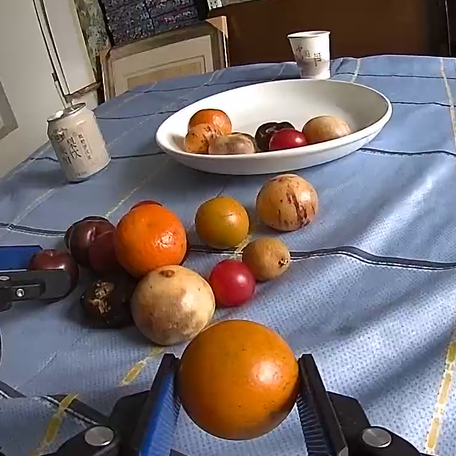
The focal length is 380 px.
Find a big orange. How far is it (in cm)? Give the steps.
Pixel: (238, 376)
Opposite edges: (177, 379), (297, 379)
Apparent size = 297 - 177 = 120 px
Real size ≈ 3.5 cm
Distance = focal length * real size / apparent size = 380 * 3.5 / 120 = 11.1 cm
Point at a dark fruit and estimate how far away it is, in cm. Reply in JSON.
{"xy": [80, 235], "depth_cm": 26.8}
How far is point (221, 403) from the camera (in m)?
0.101
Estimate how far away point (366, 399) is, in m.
0.158
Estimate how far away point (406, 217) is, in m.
0.258
